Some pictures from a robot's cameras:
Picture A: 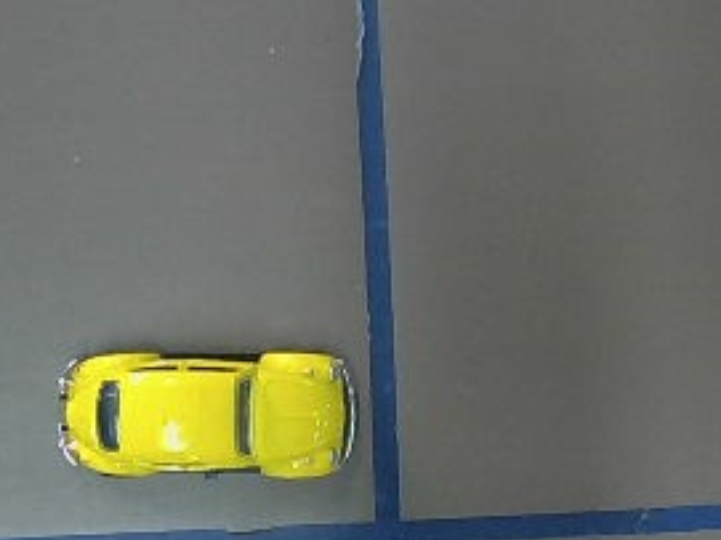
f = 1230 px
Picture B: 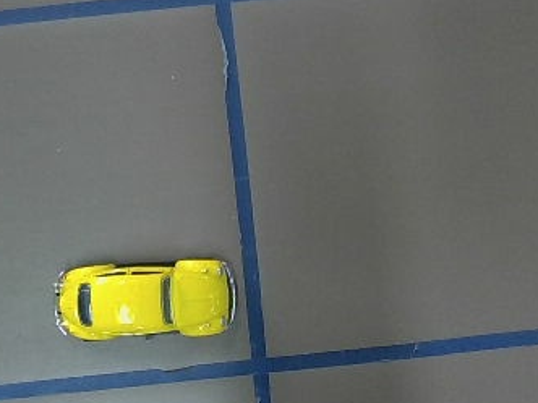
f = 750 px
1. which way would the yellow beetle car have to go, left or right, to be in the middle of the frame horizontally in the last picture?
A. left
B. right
B.
